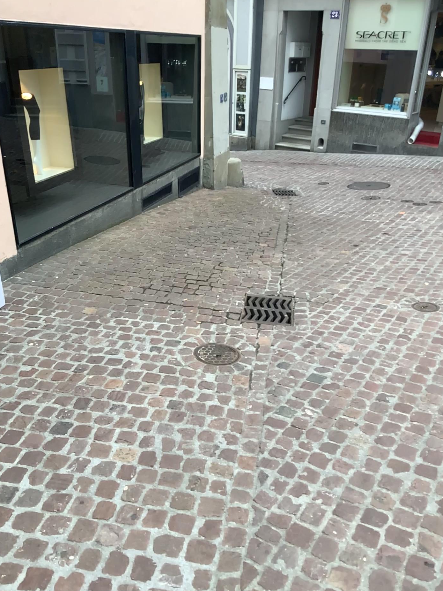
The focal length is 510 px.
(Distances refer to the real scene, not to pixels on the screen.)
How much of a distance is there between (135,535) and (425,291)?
3022 millimetres

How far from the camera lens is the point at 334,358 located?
3070mm

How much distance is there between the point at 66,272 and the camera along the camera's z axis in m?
4.22

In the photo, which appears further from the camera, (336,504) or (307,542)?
(336,504)

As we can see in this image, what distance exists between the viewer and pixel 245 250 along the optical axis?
16.1 feet

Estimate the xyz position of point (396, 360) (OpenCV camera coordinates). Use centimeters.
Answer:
(104, 39, 300)

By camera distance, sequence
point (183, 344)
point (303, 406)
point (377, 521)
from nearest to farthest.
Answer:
point (377, 521) < point (303, 406) < point (183, 344)

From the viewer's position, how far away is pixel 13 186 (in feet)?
13.4

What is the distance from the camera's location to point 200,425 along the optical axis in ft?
8.13

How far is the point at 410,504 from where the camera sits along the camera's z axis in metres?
2.00

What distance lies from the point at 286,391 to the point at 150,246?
100 inches

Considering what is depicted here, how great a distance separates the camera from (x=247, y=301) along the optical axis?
3888 millimetres

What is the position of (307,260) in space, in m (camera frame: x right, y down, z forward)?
(0.81, -0.33, 4.75)

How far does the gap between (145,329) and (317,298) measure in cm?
139

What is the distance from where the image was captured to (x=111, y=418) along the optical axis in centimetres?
249

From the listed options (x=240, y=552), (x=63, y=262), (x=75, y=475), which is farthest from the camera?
(x=63, y=262)

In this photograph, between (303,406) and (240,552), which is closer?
(240,552)

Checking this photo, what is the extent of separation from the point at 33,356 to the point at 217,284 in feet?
5.42

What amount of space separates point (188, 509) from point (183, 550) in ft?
0.62

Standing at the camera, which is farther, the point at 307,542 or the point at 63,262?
the point at 63,262

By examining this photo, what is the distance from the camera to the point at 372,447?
91.2 inches

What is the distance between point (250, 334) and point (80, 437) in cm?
140

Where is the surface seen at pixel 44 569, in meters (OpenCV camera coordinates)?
(-0.60, 0.93, 1.73)
